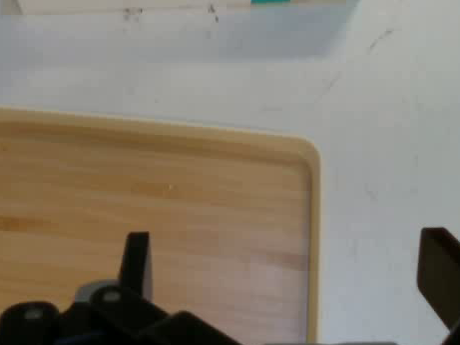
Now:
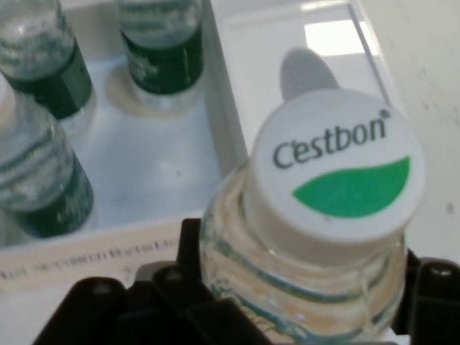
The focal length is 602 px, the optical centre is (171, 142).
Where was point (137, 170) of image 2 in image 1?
out of view
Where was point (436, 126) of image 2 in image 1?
out of view
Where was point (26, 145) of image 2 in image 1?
out of view
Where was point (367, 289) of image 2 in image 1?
out of view
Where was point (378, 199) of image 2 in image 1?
out of view
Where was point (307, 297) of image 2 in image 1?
out of view
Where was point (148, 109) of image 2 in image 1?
out of view
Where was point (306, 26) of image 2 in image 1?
out of view
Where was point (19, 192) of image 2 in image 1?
out of view
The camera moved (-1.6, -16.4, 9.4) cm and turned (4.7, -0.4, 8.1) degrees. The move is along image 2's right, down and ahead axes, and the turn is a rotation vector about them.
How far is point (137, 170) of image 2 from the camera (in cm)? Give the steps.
In image 1: out of view, so can't triangulate
Depth by eye ≈ 49.2 cm
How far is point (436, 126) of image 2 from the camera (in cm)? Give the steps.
In image 1: out of view, so can't triangulate
Depth by eye ≈ 48.6 cm
